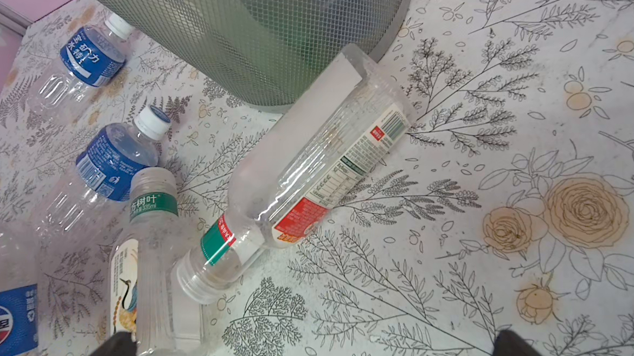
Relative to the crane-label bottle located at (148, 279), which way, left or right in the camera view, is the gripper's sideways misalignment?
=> right
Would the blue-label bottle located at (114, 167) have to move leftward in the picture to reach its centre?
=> no
